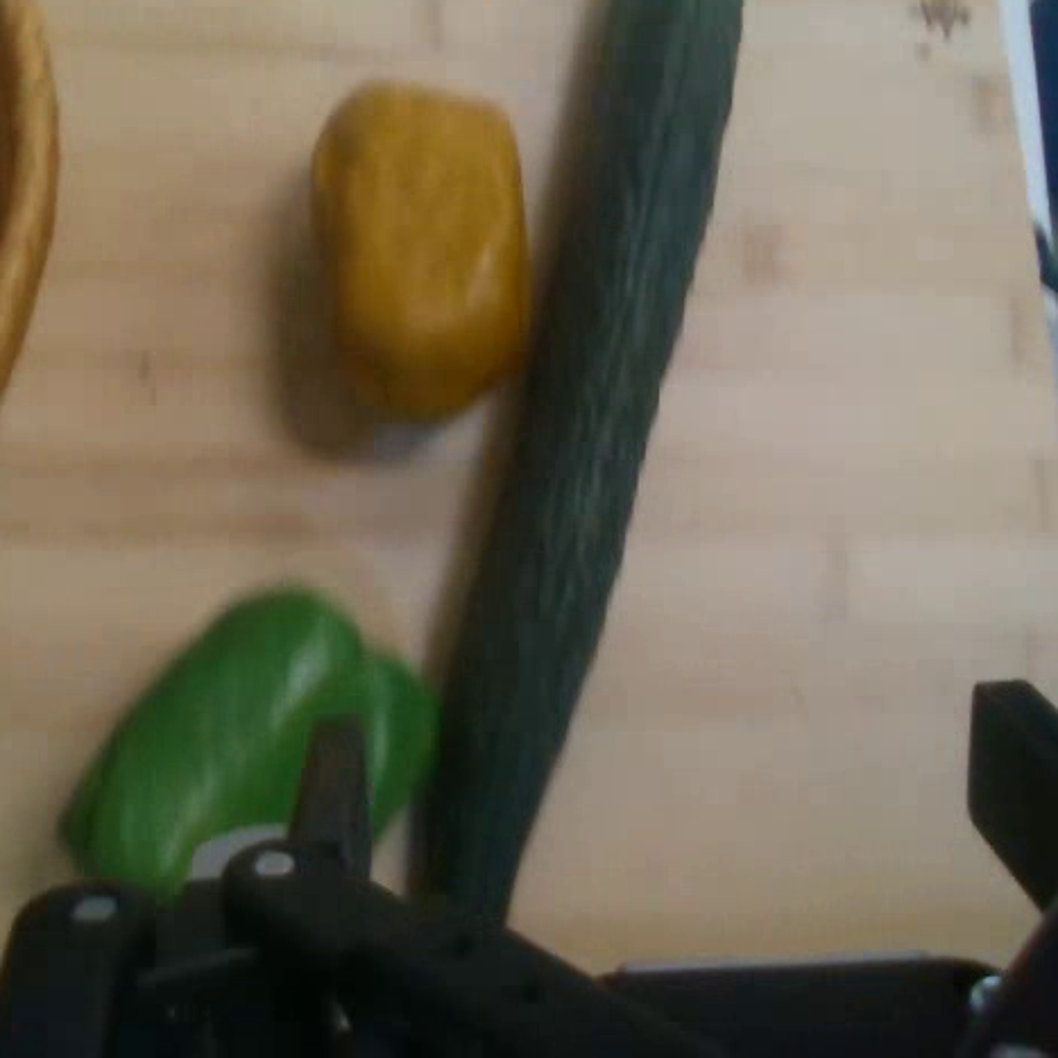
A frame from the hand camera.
To group a napkin with the pepper at (200,764), which side of the photo, right or left, should it be placed on?
left
If a caption for this image read 'the pepper at (200,764) is on the right, the rounded yellow-orange fruit at (417,164) is on the left', would the caption contain an error?
yes
